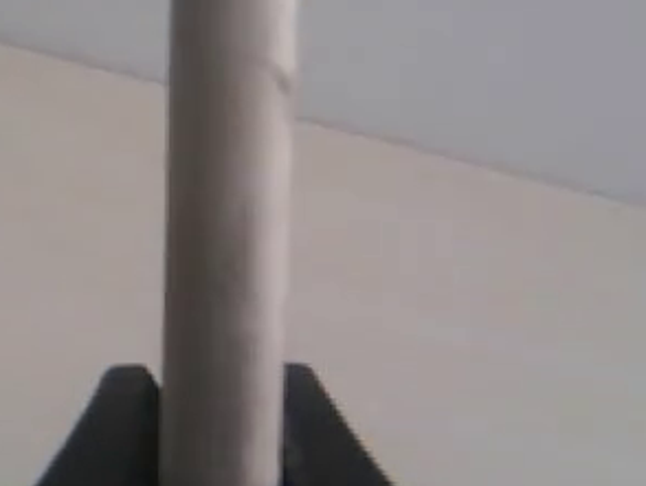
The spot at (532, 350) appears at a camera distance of 0.428 metres.
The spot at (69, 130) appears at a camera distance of 0.434 metres.
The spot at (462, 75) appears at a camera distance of 0.494 metres.
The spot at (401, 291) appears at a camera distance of 0.429 metres.
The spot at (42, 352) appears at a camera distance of 0.341 metres.
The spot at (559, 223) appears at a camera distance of 0.506 metres.
